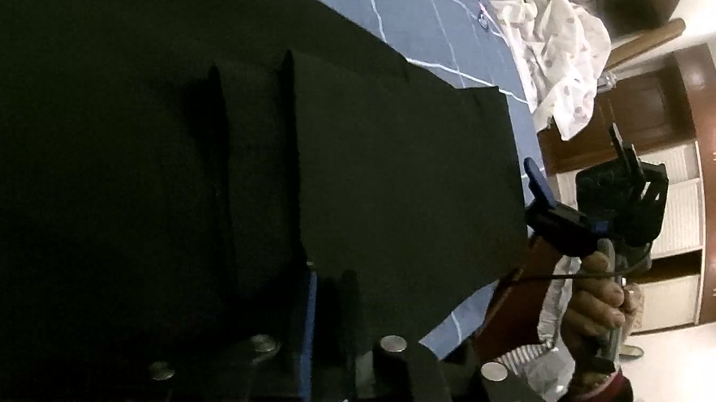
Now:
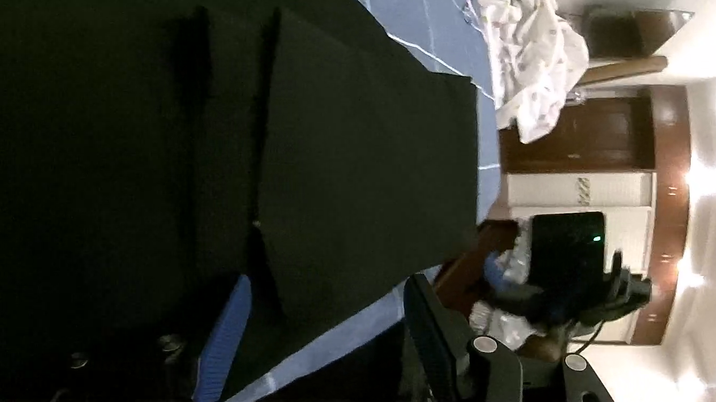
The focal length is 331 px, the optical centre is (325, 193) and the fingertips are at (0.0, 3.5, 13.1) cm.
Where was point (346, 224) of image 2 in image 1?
[388, 250]
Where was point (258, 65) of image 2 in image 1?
[276, 109]
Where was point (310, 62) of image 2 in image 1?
[330, 98]
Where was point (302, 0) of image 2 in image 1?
[310, 38]
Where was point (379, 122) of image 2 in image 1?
[409, 146]
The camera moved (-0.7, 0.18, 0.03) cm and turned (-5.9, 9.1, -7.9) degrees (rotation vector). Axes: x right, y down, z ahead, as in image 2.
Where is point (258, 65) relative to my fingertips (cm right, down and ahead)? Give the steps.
Same point in image 1: (276, 109)
Lens distortion: too large to triangulate
Depth ≈ 12.3 cm
Right of the camera ≈ -2.7 cm
Down from the camera ≈ -5.1 cm
Offset = (right, down, depth) - fingertips = (-2.7, -5.1, 12.3) - (0.0, 3.5, 13.1) = (-2.7, -8.6, -0.8) cm
Would closing now pinch that exact spot? no
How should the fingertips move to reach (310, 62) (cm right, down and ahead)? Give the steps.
Same point in image 1: (330, 98)
Lens distortion: too large to triangulate
Depth ≈ 14.3 cm
Right of the camera ≈ -0.7 cm
Down from the camera ≈ -6.0 cm
Offset = (right, down, depth) - fingertips = (-0.7, -6.0, 14.3) - (0.0, 3.5, 13.1) = (-0.7, -9.5, 1.2) cm
Would closing now pinch that exact spot? no
